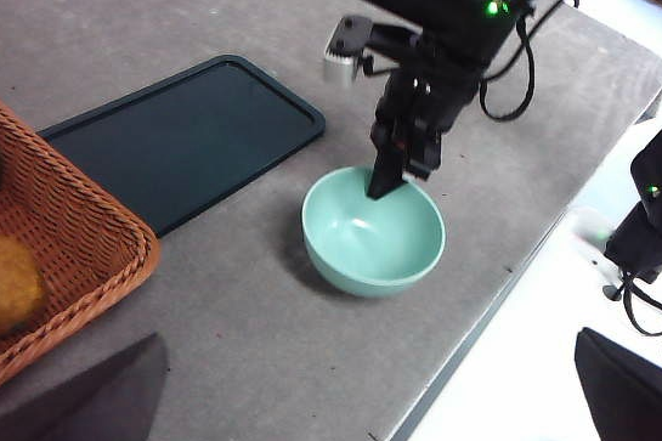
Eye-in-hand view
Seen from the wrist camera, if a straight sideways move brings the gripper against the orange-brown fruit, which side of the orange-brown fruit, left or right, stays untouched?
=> Left.
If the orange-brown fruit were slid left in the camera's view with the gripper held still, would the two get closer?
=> No.
